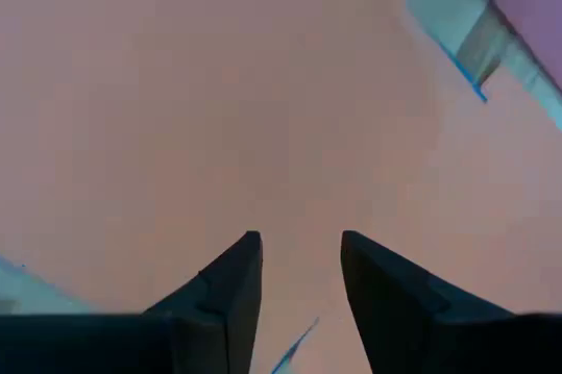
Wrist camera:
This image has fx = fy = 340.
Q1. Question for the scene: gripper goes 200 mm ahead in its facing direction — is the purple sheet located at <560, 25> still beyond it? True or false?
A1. false

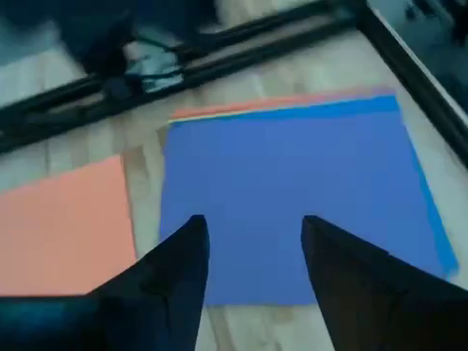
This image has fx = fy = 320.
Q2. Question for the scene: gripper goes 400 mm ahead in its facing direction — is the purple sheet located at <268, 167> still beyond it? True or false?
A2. false

